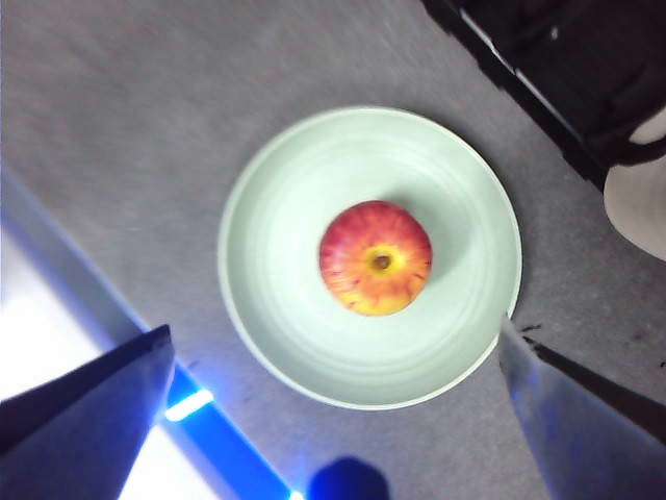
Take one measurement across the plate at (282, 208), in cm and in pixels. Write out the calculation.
Real size ≈ 19.8 cm
Edges: (301, 393), (435, 124)
Size in pixels = √((435 - 301)² + (393 - 124)²) = 301 px
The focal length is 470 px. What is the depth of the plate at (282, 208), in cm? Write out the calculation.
Depth = focal length × real size / size in pixels = 470 × 19.8 / 301 = 30.9 cm
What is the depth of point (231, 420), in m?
0.342
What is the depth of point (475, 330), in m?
0.316
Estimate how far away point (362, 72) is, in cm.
33.2
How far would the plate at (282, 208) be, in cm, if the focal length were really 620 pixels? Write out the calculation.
Depth = focal length × real size / size in pixels = 620 × 19.8 / 301 = 40.8 cm
